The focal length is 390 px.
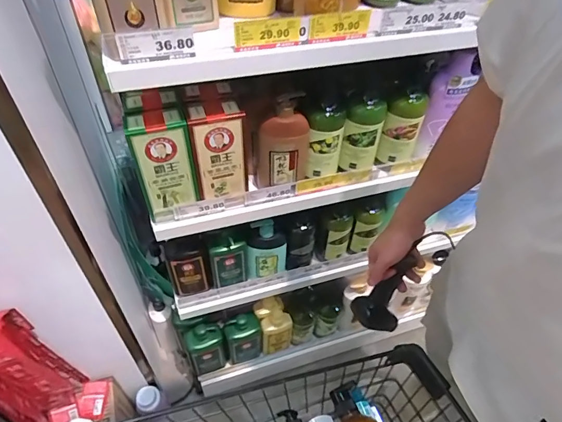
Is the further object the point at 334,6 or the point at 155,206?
the point at 155,206

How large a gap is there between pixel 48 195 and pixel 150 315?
2.025ft

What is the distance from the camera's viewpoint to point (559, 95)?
9.72 inches

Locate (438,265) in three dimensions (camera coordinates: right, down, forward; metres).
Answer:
(0.474, 0.164, 1.180)

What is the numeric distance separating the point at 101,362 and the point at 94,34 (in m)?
1.001

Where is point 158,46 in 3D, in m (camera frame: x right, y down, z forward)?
(-0.153, -0.206, 0.492)

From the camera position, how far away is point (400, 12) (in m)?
0.568

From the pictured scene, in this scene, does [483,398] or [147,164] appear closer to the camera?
[483,398]

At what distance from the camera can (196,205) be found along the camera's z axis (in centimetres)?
71.1

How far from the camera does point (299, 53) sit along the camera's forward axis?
0.548m

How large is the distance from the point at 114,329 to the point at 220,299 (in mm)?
268

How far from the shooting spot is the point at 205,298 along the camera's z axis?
0.939m

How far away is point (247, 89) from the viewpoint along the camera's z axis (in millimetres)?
717

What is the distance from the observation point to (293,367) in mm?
1296

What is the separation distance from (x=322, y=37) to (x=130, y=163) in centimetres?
96.6

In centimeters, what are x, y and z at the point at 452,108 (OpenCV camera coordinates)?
(32.7, -19.6, 74.8)

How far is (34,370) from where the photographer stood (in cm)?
68.4

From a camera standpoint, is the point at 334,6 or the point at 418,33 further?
the point at 418,33

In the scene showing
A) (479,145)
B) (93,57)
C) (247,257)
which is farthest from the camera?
(93,57)

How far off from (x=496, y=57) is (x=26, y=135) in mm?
638

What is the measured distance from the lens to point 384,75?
2.542 ft

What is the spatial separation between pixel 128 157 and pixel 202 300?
0.642m

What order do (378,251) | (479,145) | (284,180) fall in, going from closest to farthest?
(479,145) < (378,251) < (284,180)
